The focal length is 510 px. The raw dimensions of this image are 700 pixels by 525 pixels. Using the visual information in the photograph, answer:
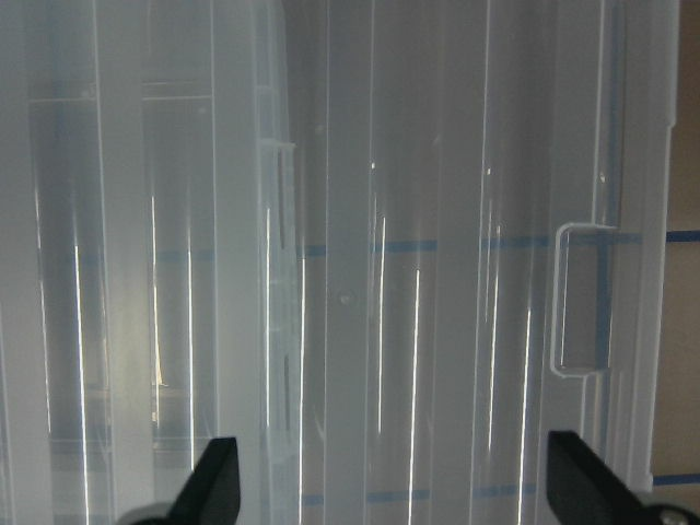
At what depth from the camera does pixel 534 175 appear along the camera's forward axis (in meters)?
0.457

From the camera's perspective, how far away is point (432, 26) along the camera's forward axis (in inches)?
17.29

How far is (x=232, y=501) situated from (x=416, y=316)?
13.34 inches

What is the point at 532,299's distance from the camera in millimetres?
470

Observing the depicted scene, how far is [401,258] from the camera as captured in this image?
18.09 inches

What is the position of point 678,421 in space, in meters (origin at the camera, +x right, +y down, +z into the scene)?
(0.317, 0.153, 0.489)

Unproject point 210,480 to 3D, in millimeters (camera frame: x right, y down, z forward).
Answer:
(-34, 52, 122)

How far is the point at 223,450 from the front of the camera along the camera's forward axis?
0.457ft

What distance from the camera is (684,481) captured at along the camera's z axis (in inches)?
19.54

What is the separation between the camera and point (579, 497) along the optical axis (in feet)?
0.409

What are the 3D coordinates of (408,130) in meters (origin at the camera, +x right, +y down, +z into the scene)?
(0.051, -0.118, 0.448)

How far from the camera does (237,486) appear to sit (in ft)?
0.482

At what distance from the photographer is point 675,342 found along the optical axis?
47.9 centimetres

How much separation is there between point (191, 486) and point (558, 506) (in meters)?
0.097

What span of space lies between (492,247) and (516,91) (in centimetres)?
13.9

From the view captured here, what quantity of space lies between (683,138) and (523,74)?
0.158 metres

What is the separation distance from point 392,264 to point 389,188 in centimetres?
6.8

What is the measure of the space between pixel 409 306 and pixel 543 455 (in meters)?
0.200
